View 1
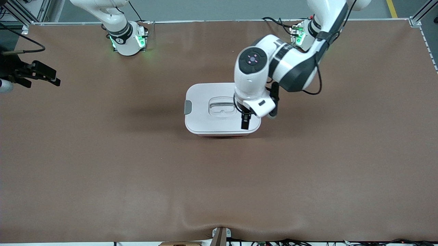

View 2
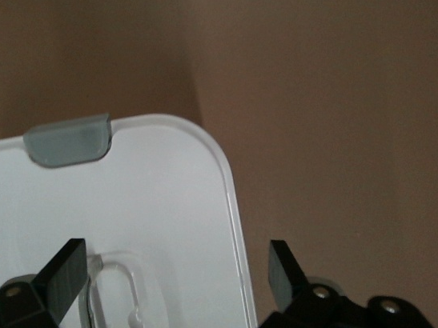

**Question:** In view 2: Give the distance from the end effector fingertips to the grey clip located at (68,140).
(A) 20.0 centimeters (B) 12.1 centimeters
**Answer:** B

